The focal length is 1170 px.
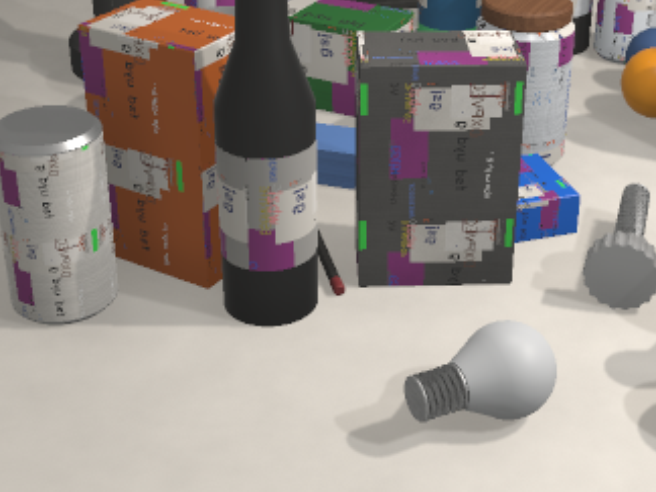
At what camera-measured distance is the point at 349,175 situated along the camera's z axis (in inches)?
34.62

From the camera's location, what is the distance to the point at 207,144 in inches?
28.32

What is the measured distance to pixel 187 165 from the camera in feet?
2.382

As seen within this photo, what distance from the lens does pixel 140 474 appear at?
61.6 cm

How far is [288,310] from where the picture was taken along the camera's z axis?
0.726 meters

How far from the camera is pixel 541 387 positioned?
2.041 feet

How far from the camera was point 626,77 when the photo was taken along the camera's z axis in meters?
0.976

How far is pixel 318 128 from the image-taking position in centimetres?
90.9
